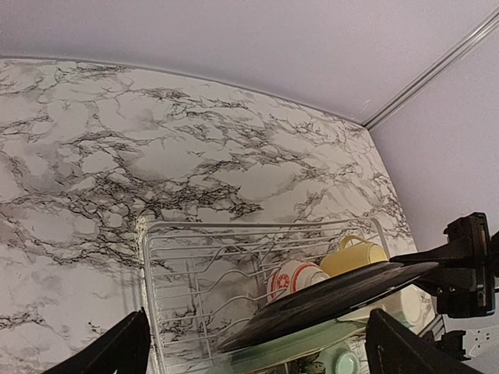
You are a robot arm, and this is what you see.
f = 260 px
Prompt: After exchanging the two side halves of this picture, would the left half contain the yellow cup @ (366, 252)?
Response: Yes

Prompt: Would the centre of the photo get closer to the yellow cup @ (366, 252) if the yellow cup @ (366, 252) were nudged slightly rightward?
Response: No

